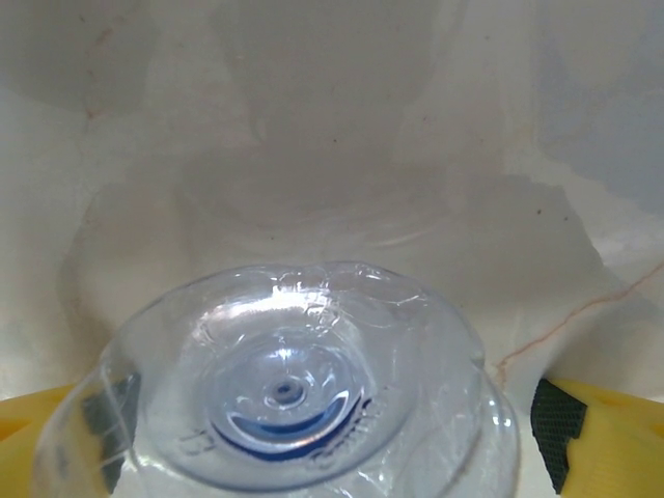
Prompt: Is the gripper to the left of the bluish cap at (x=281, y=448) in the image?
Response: nope

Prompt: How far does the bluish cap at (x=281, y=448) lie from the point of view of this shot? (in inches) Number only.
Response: 3.1

